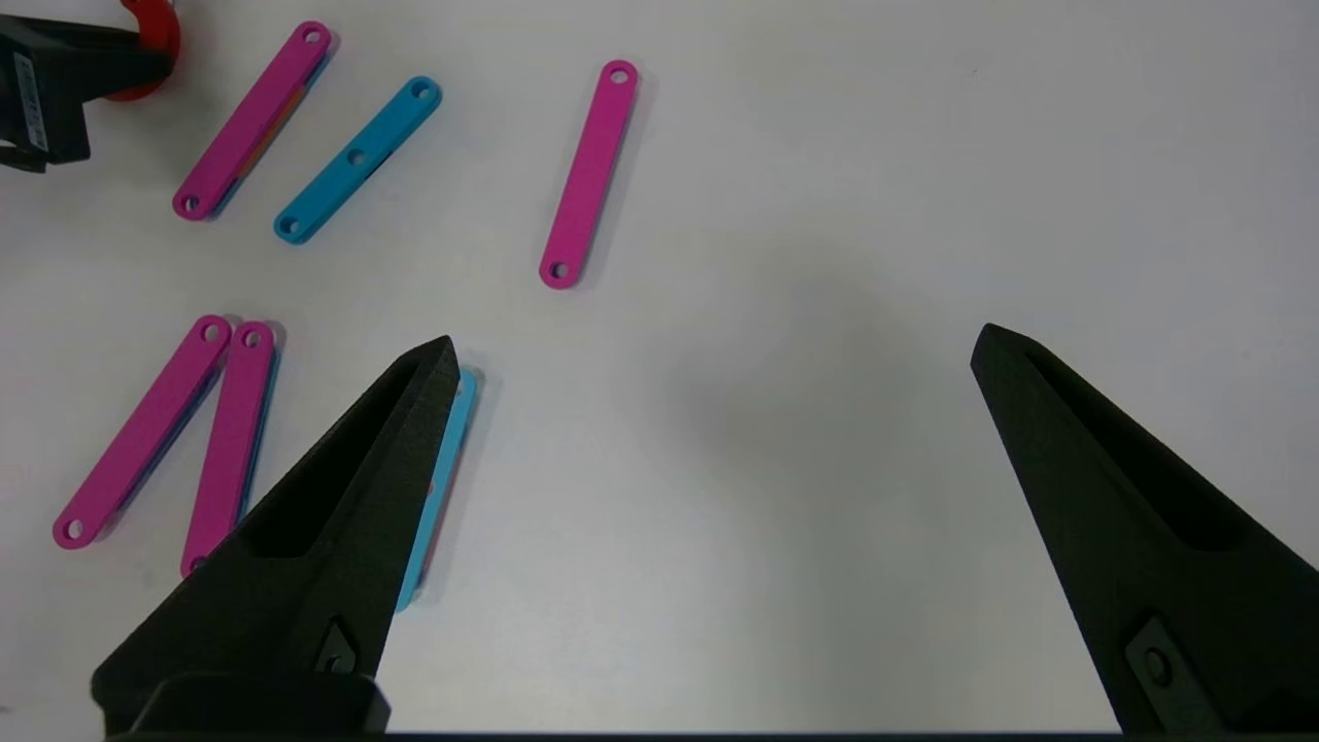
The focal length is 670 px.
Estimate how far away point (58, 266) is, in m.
0.359
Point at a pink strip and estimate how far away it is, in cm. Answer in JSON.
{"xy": [615, 89], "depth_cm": 35.5}
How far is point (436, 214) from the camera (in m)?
0.359
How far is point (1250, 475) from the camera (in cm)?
32.1
